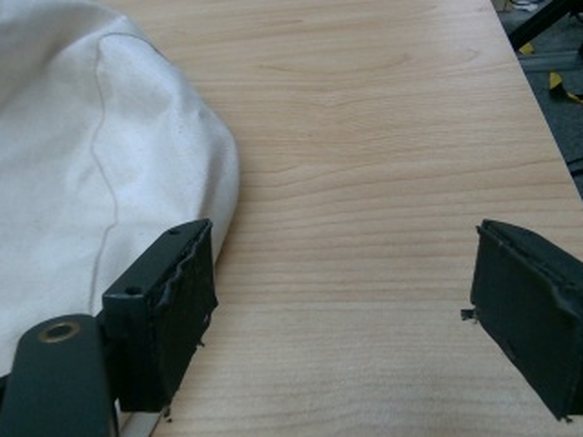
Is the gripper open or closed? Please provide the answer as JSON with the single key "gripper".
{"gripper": "open"}

Would the spot near [40, 182] be more than 14 inches from the camera in this shot? Answer yes or no.
no

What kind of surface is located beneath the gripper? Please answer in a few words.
A light wooden tabletop

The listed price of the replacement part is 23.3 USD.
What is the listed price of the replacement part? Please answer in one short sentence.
The listed price of the replacement part is 23.3 USD.

between the point at [449, 345] and the point at [181, 325] which is further from camera
the point at [449, 345]

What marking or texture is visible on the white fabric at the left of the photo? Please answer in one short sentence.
A seam-like line runs along the white fabric.

camera to the point at [378, 264] distance pls
Measure in inches.
6.6 inches

